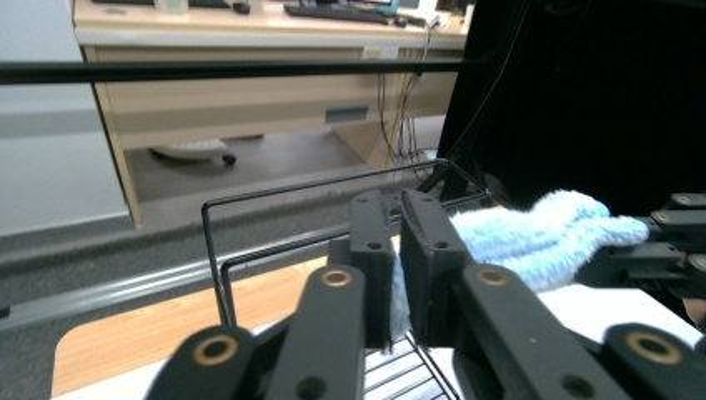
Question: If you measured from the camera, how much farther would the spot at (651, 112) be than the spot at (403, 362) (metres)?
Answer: 0.699 meters

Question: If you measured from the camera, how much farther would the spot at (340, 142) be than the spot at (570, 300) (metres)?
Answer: 1.651 meters

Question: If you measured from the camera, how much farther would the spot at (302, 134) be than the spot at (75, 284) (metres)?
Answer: 1.060 meters

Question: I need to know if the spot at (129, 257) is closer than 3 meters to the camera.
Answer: yep

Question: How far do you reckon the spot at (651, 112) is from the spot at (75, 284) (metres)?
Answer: 1.930 meters

